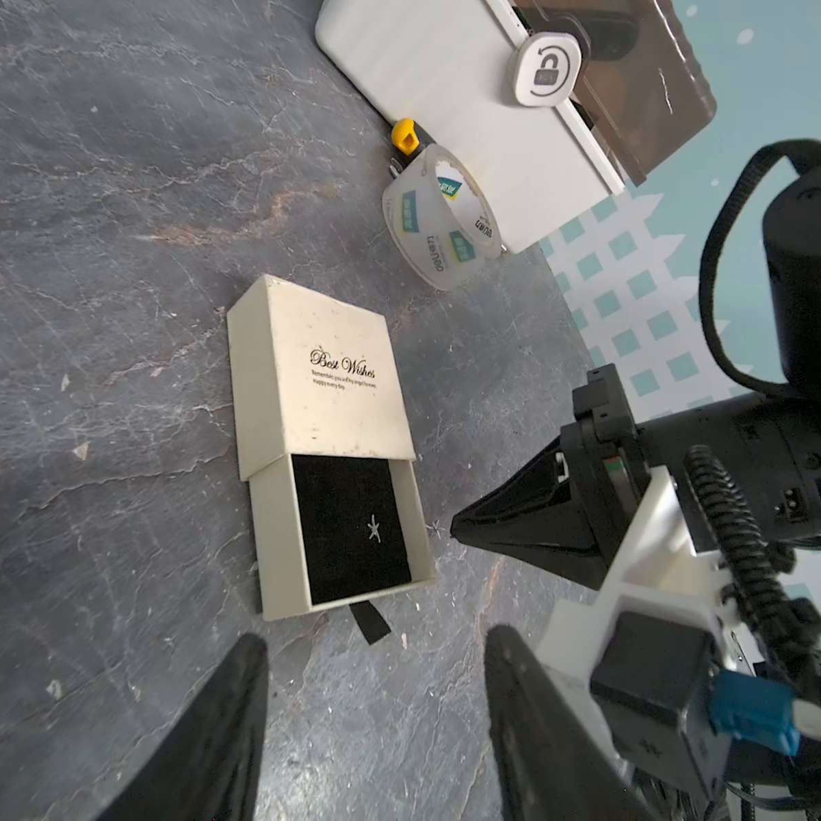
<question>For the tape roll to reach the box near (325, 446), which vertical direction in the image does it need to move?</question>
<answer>Down</answer>
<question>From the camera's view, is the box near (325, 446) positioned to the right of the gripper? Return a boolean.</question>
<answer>False</answer>
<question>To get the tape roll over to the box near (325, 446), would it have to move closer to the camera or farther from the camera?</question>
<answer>Closer</answer>
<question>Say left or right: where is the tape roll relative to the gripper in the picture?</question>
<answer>Right</answer>
